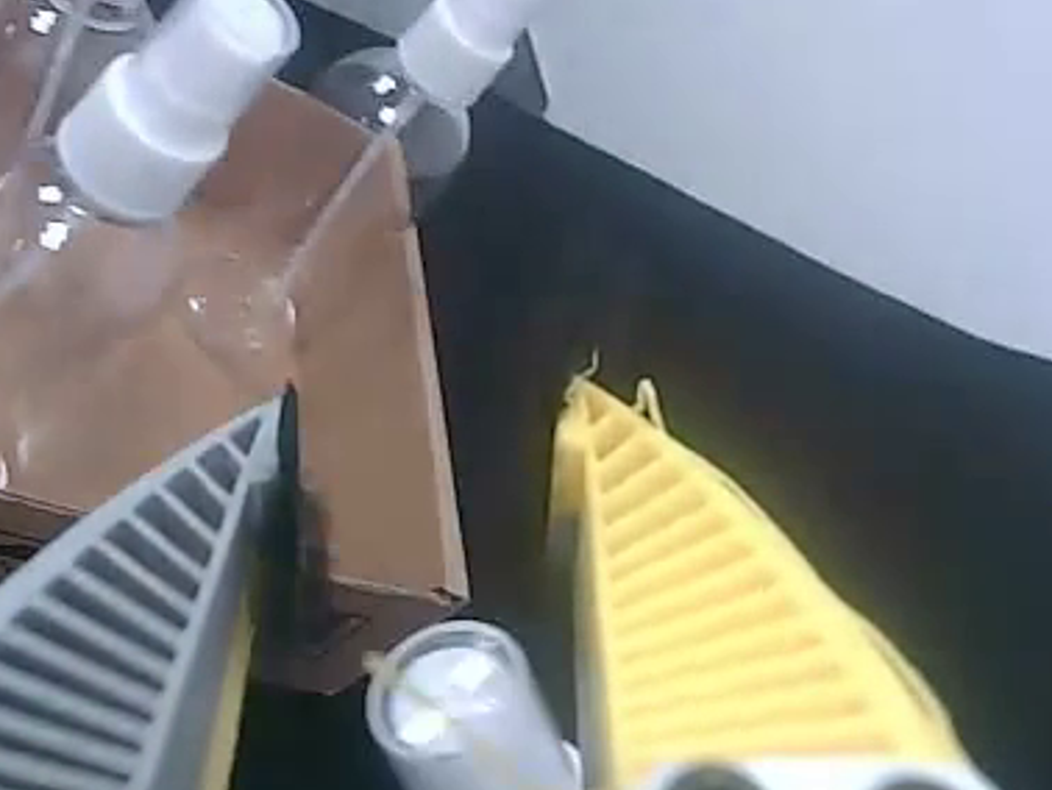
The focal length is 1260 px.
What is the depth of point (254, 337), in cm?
35.8
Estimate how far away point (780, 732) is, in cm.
8.5
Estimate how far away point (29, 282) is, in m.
0.23
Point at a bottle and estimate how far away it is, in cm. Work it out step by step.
Pixel: (43, 271)
Endpoints: (6, 172), (159, 305)
Size in pixels = sqrt((159 - 6)**2 + (305 - 172)**2) = 203 px
Actual size ~ 3.8 cm
Depth = focal length * actual size / size in pixels = 1260 * 3.8 / 203 = 23.6 cm
